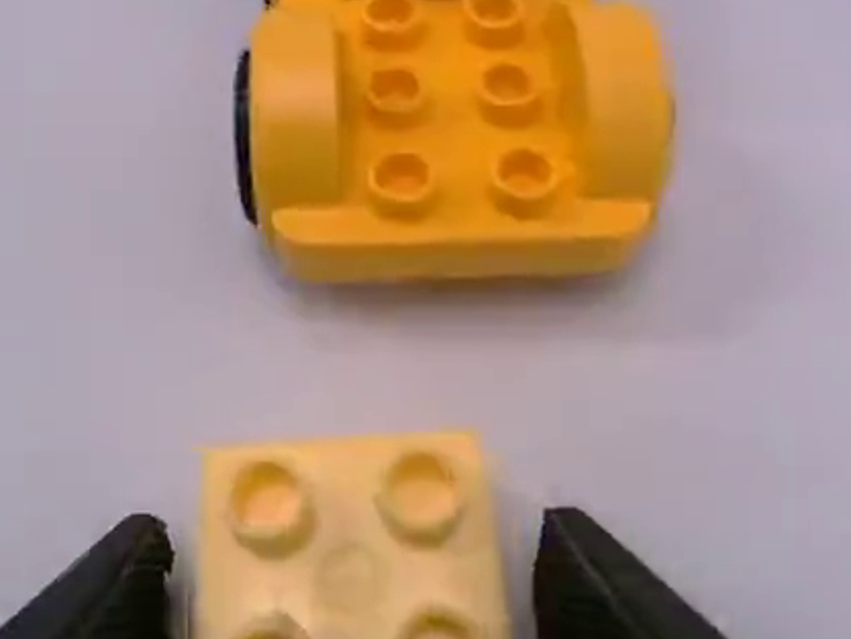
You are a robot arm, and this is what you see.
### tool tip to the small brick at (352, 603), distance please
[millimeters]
13

